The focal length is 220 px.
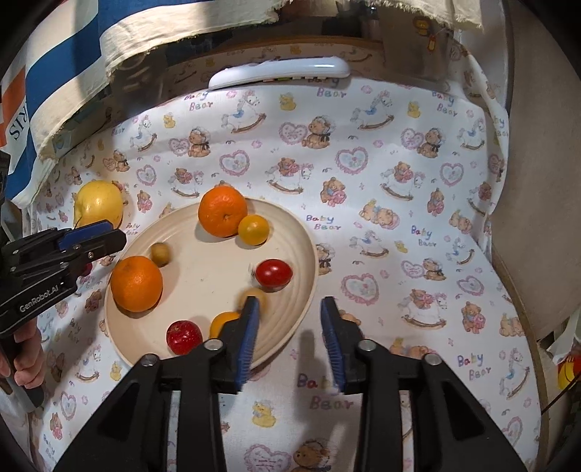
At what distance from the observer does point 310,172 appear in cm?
24.3

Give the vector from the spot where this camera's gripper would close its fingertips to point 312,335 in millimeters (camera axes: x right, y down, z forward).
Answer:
(15, 29, 21)

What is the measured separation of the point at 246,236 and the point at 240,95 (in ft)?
0.465

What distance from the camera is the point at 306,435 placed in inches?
3.89

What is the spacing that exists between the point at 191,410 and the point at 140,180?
0.309 m

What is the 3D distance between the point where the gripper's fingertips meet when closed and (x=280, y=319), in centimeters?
3.0

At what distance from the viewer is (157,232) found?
21.8 cm

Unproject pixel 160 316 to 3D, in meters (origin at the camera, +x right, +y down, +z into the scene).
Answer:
(-0.111, 0.061, 0.160)

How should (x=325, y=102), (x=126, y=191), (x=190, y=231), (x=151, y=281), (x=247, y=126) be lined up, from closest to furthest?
(x=151, y=281), (x=325, y=102), (x=247, y=126), (x=190, y=231), (x=126, y=191)

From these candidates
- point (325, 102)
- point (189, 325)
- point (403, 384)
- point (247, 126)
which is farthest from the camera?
point (247, 126)

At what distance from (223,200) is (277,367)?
15.0 cm

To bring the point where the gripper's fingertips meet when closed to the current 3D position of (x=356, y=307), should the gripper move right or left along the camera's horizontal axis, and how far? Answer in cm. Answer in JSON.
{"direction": "right", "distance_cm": 5.0}

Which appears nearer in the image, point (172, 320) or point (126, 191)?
point (172, 320)

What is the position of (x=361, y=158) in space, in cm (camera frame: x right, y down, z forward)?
(7.8, -9.6, 22.4)

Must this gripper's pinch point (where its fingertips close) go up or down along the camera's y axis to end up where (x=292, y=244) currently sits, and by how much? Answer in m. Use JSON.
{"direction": "up", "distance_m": 0.036}

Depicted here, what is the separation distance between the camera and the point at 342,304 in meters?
0.166

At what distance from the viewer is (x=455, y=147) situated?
0.190m

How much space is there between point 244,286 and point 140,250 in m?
0.130

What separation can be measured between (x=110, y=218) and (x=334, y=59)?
33.0cm

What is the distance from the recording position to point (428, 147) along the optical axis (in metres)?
0.201

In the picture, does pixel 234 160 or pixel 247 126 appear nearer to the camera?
pixel 247 126

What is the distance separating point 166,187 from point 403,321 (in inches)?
12.30

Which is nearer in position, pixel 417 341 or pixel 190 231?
pixel 417 341

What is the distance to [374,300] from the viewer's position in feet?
0.560

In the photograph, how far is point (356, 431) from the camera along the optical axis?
0.097m

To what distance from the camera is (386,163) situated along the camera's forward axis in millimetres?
222

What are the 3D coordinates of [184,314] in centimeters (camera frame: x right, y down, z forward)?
(-8.7, 5.7, 16.2)
